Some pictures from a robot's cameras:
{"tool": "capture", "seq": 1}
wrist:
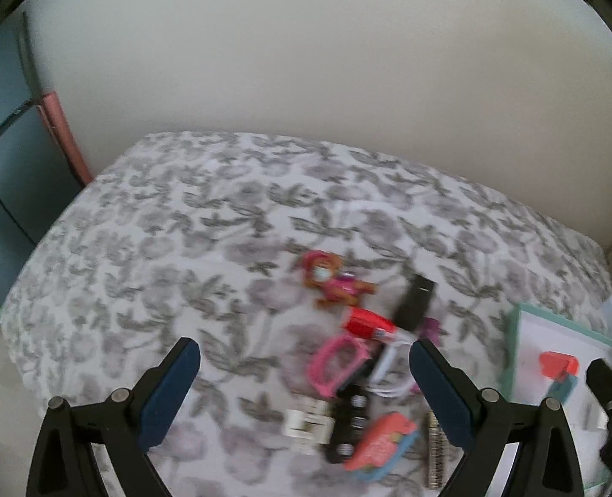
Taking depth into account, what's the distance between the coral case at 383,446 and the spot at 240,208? 35.5 centimetres
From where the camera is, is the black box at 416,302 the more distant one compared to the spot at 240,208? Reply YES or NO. NO
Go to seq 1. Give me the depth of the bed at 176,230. 36.3 centimetres
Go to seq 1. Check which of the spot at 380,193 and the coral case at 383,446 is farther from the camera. the spot at 380,193
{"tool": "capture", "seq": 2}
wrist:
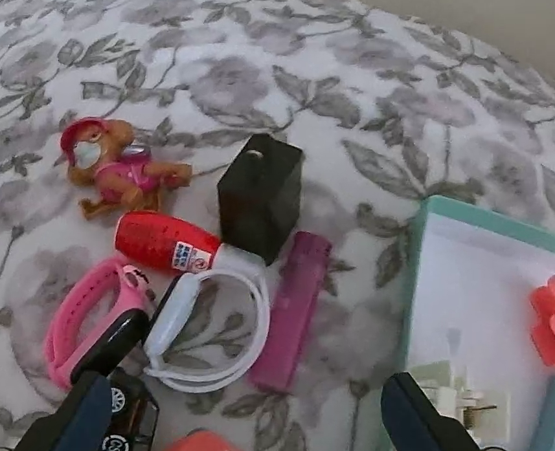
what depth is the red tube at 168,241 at 18.3 centimetres
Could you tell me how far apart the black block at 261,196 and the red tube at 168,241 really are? 5.2 centimetres
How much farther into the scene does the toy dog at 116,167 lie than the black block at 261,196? 3.7 centimetres
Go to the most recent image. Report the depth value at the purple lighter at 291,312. 18.1 centimetres
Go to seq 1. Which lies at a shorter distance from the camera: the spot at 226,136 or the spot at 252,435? the spot at 252,435
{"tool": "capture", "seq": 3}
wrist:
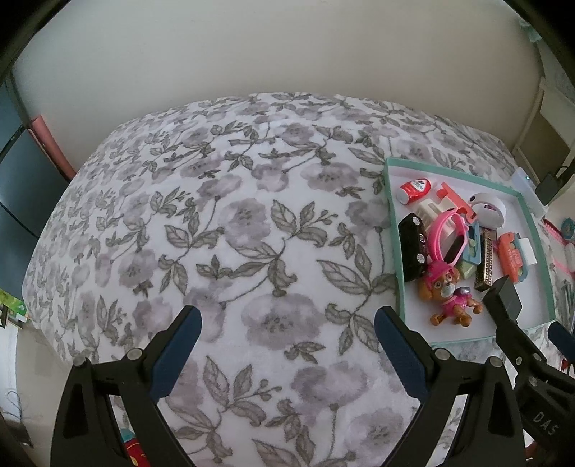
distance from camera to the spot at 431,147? 29.4 centimetres
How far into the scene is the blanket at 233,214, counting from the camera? 27.0 centimetres
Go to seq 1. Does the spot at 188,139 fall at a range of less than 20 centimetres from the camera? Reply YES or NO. NO
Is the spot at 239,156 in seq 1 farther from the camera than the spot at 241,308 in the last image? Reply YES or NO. YES
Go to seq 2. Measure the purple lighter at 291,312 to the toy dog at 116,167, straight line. 12.1 centimetres
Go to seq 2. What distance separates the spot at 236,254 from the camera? 18.7 centimetres
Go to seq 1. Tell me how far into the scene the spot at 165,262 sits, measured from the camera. 32.6 centimetres
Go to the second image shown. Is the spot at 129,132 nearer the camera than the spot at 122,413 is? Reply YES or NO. NO
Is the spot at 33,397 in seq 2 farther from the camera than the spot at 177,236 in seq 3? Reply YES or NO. NO
